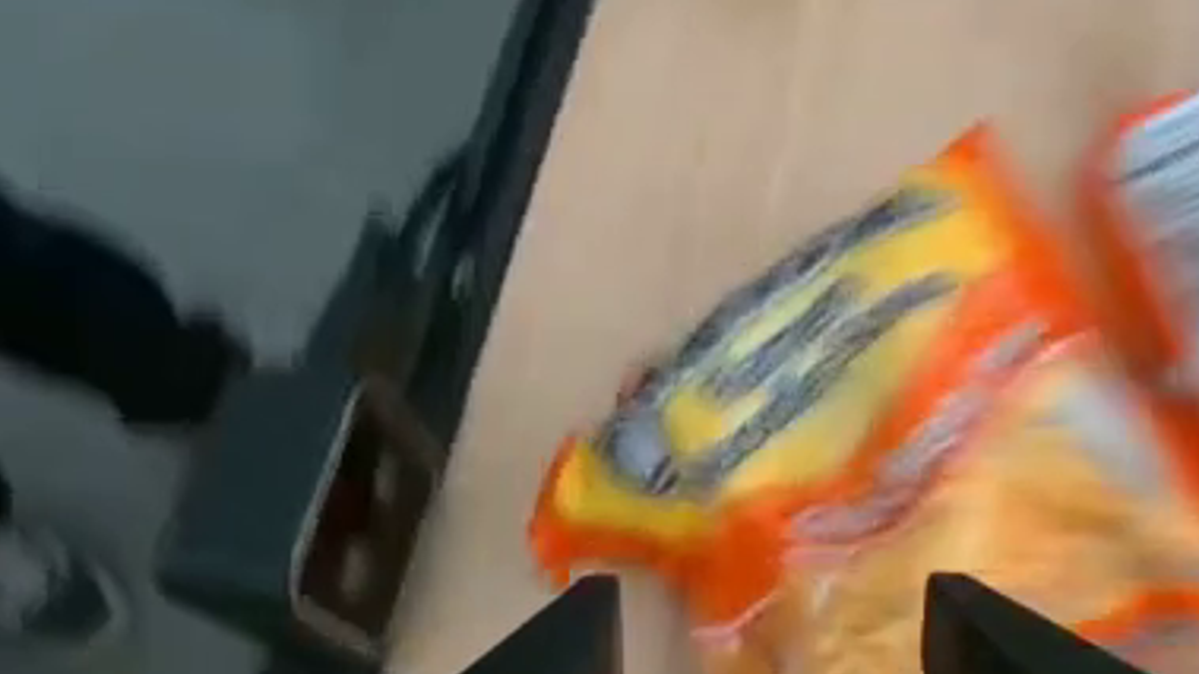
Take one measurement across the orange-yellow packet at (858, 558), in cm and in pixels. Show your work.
Real size ≈ 9.7 cm
Edges: (705, 667), (1118, 375)
Size in pixels = √((1118 − 705)² + (667 − 375)²) = 506 px
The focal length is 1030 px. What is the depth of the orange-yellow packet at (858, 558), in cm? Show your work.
Depth = focal length × real size ÷ size in pixels = 1030 × 9.7 ÷ 506 = 19.7 cm
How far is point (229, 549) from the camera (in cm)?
17.6
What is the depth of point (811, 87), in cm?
27.4
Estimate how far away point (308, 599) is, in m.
0.183
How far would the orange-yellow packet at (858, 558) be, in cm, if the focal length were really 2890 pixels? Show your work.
Depth = focal length × real size ÷ size in pixels = 2890 × 9.7 ÷ 506 = 55.4 cm
